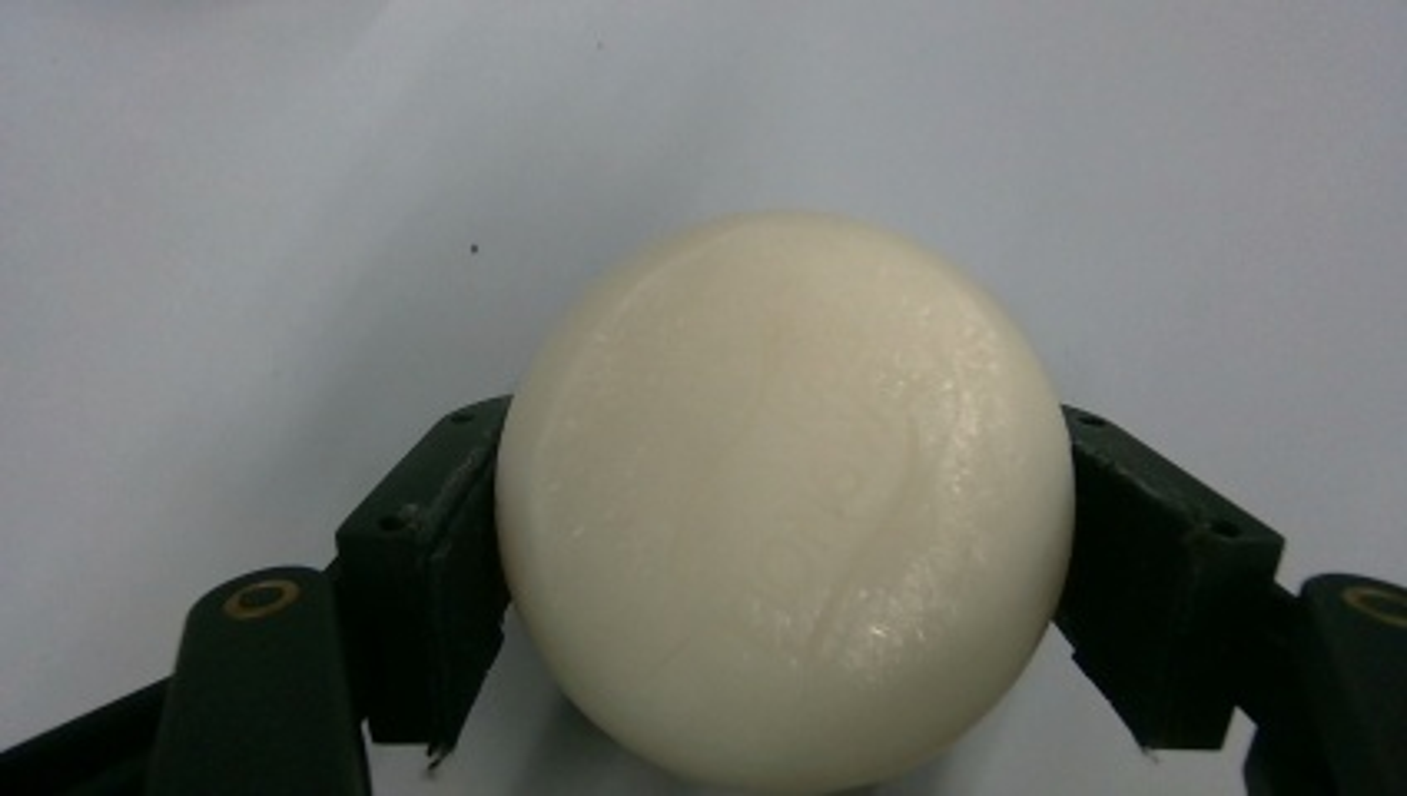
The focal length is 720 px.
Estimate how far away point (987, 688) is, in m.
0.070
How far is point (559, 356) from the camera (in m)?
0.079
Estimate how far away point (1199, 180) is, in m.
0.131
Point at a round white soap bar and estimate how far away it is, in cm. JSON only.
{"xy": [788, 492], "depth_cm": 7.1}
